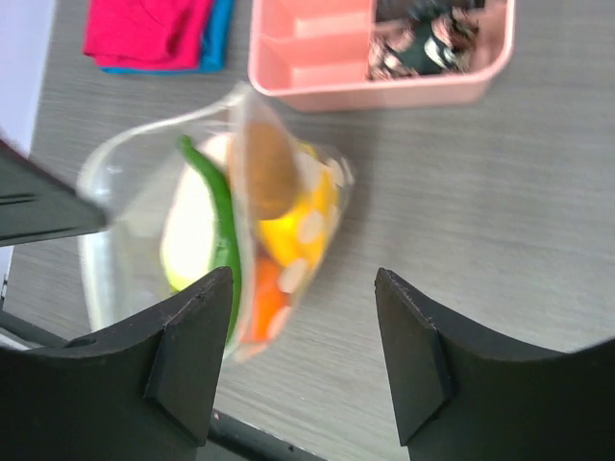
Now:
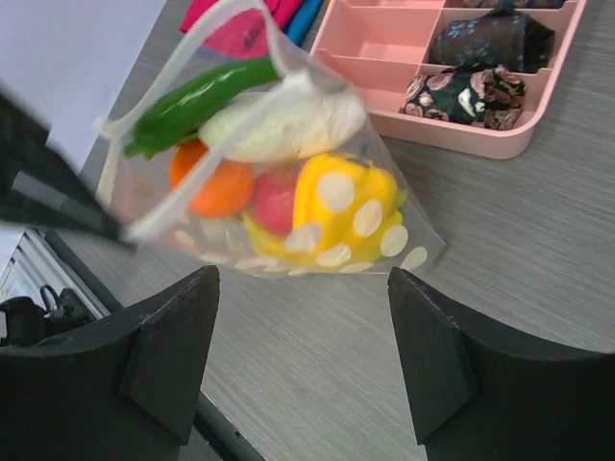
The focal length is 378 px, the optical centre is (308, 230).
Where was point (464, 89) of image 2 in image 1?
[428, 40]
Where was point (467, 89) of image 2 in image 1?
[431, 40]
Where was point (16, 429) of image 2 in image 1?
on the gripper
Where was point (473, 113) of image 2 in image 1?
[443, 63]
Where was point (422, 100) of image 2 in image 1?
[388, 62]
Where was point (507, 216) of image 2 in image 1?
[492, 154]
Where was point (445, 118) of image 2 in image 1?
[415, 75]
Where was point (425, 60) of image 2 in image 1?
[373, 23]
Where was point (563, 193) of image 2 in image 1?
[537, 117]
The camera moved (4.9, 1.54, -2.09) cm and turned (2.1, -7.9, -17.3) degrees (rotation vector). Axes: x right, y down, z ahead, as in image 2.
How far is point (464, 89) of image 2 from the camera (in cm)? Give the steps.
In image 1: (428, 40)
Lens distortion: small
Without the rotation = (428, 40) rotated by (-2.1, 7.9, 17.3) degrees = (538, 99)
Parallax in x = 538 − 464 = 74 px
Pixels from centre = 538 − 308 = 230 px
Depth = (focal length × move right − pixels from centre × move ahead) ÷ parallax = (378 × 4.9 − 230 × (-2.09)) ÷ 74 = (1852.2 − (-480.7)) ÷ 74 = 2332.9 ÷ 74 = 31.5 cm
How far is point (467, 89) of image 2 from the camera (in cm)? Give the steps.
In image 1: (431, 40)
Lens distortion: small
Without the rotation = (431, 40) rotated by (-2.1, 7.9, 17.3) degrees = (541, 100)
Parallax in x = 541 − 467 = 74 px
Pixels from centre = 541 − 308 = 233 px
Depth = (focal length × move right − pixels from centre × move ahead) ÷ parallax = (378 × 4.9 − 233 × (-2.09)) ÷ 74 = (1852.2 − (-486.97)) ÷ 74 = 2339.17 ÷ 74 = 31.6 cm
